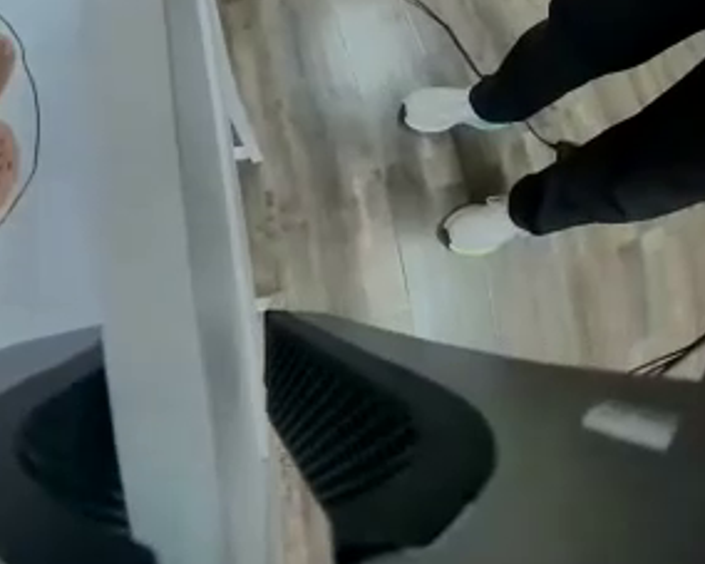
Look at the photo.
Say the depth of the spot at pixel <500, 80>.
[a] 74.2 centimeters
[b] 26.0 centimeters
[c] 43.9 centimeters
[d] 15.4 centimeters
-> [a] 74.2 centimeters
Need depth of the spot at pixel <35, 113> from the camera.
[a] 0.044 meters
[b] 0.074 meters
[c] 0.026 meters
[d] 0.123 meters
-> [d] 0.123 meters
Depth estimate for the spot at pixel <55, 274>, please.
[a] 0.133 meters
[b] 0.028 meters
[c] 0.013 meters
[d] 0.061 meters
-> [a] 0.133 meters
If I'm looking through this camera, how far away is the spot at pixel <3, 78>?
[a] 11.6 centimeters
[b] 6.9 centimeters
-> [a] 11.6 centimeters
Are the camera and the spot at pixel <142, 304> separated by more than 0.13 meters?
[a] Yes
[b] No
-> [b] No
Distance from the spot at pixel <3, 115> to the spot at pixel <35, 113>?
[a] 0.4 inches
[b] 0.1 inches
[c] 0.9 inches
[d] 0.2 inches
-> [c] 0.9 inches
